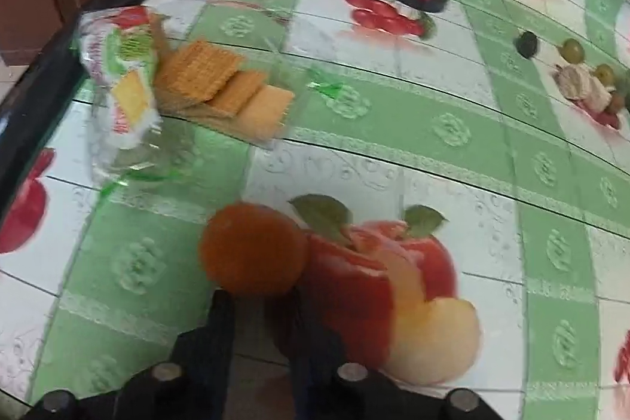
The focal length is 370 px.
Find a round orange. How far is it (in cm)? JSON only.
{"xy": [251, 249], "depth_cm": 11.5}
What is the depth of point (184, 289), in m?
0.130
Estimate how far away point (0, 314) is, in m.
0.118
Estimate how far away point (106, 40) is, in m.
0.134
